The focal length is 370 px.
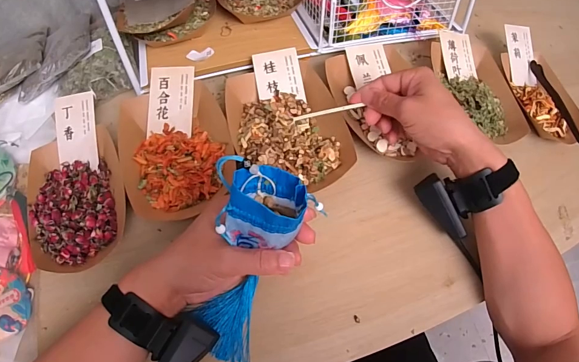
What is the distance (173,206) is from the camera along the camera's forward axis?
367 mm

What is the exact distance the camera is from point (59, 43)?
425 millimetres

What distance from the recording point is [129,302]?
0.892ft

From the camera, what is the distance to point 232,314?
1.078ft

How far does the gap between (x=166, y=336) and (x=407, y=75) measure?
0.324 m

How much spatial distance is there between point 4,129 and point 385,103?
1.635 feet

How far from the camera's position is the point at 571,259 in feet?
3.540

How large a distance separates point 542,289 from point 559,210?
0.169 m

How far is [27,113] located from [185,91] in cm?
24.2

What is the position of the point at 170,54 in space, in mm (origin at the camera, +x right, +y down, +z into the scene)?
(-157, -168, 456)

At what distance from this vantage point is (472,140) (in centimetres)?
30.4

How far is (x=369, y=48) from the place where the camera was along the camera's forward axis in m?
0.459

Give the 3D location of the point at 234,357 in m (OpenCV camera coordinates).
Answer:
(-0.050, 0.163, 0.314)

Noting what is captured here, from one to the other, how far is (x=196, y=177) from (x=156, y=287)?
0.130 meters

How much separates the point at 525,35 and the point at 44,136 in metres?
0.736

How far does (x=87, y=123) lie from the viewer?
0.388 meters

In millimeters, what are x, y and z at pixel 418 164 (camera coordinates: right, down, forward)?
(147, -19, 404)

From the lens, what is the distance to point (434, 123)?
12.33 inches
